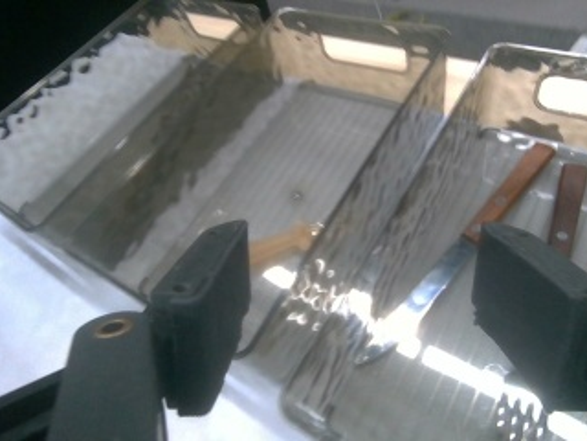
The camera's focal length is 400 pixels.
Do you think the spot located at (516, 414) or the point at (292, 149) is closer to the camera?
The spot located at (516, 414).
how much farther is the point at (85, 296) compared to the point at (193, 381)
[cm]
26.7cm.
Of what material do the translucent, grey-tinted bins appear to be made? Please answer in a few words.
Tinted translucent plastic
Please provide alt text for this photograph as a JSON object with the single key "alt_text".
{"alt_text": "Dark gripper fingers above translucent grey bins containing utensils on a white surface."}
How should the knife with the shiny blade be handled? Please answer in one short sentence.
It should be grasped by its handle, keeping clear of the blade.
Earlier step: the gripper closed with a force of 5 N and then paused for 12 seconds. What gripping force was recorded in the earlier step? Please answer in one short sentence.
The recorded gripping force was 5 N.
